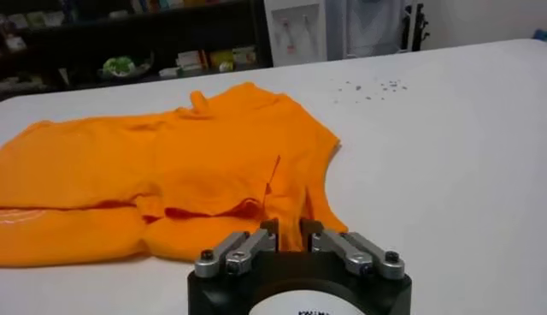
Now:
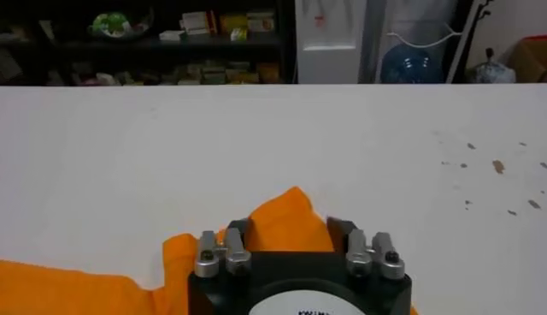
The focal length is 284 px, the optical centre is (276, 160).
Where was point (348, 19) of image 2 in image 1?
[313, 45]
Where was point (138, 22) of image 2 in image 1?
[141, 63]
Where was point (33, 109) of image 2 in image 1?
[82, 100]
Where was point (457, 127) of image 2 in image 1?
[344, 77]
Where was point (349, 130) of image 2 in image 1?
[281, 85]
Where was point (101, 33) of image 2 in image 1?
[109, 74]
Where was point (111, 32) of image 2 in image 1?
[118, 73]
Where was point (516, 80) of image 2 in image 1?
hidden
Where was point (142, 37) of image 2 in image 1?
[144, 75]
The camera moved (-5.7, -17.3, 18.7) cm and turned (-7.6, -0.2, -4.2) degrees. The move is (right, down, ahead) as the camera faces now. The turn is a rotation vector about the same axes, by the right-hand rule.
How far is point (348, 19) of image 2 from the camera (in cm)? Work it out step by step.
Match in image 1: (313, 45)
Lens distortion: small
Corrected for the turn = (313, 45) rotated by (7.6, 0.2, 4.2) degrees = (327, 2)
Shift in x = 327 − 348 = -21 px
Pixels from centre = 327 − 276 = 51 px
Depth = (focal length × move right − pixels from centre × move ahead) / shift = (284 × (-5.7) − 51 × 18.7) / (-21) = (-1618.8 − 953.7) / (-21) = -2572.5 / (-21) = 122.5 cm
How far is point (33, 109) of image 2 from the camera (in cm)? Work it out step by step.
Match in image 1: (82, 100)
Lens distortion: small
Corrected for the turn = (82, 100) rotated by (7.6, 0.2, 4.2) degrees = (82, 45)
Shift in y = 45 − 109 = -64 px
Pixels from centre = 45 − 160 = -115 px
Depth = (focal length × move down − pixels from centre × move ahead) / shift = (284 × (-17.3) − (-115) × 18.7) / (-64) = (-4913.2 − (-2150.5)) / (-64) = -2762.7 / (-64) = 43.2 cm
